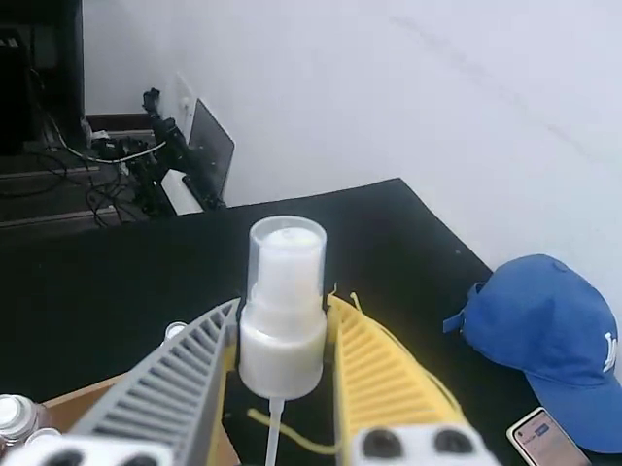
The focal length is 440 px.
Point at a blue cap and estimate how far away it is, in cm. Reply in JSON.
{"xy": [544, 331], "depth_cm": 51.9}
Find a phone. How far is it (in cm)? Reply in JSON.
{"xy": [544, 438], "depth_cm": 50.0}
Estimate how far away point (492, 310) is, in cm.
55.3
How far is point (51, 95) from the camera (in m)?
1.865
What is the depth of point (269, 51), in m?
1.176
